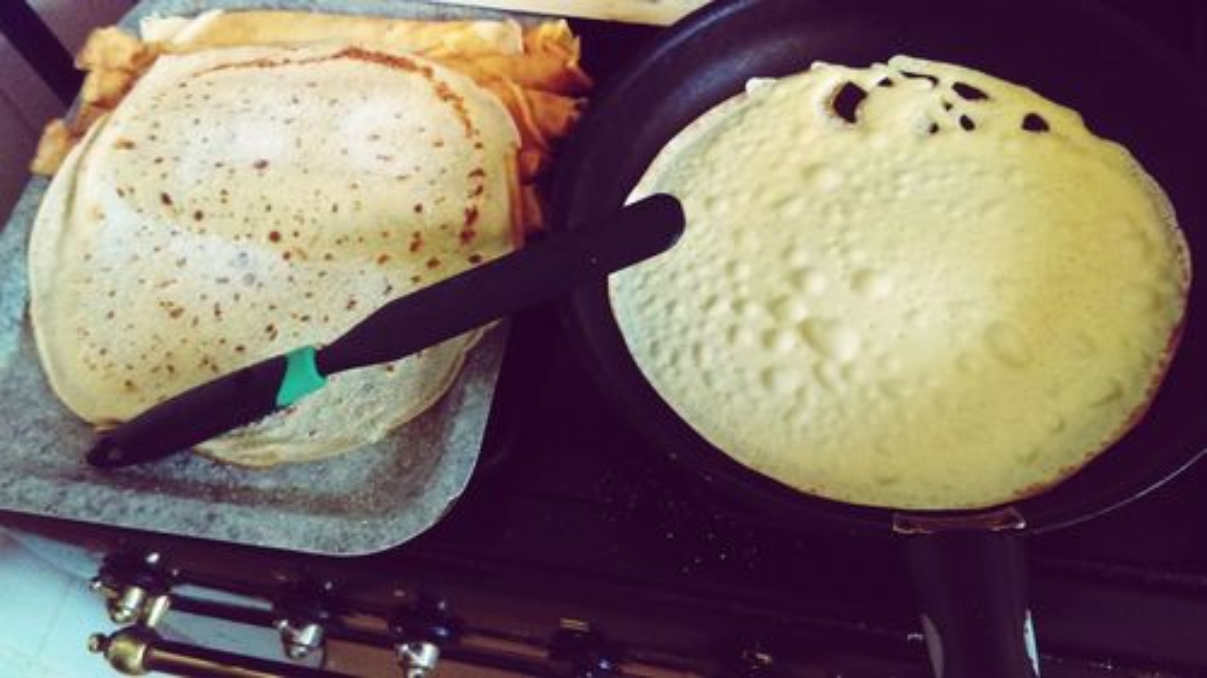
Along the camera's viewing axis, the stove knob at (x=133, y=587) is 931 millimeters out.
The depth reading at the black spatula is 823 millimeters.
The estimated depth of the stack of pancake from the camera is 943 millimeters.
